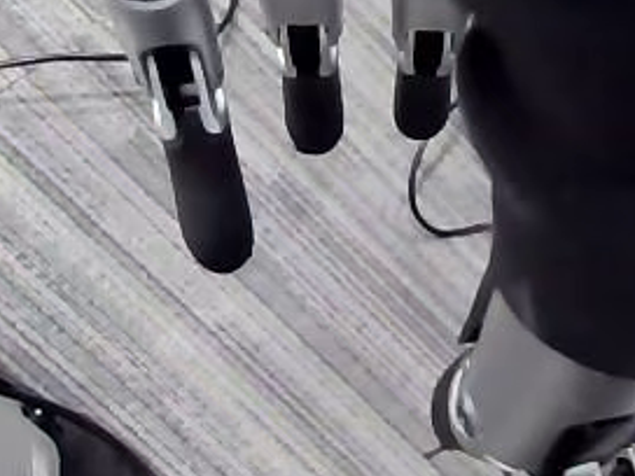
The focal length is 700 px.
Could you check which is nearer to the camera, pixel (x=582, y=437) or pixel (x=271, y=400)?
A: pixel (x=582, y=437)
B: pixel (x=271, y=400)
A
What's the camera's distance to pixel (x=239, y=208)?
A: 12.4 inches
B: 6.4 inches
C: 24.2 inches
B
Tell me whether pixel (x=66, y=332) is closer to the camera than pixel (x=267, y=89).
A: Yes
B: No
A
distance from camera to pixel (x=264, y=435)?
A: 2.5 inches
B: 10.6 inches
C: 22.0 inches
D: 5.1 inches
C
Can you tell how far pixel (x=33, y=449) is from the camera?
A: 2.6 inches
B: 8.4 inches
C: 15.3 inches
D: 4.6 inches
C
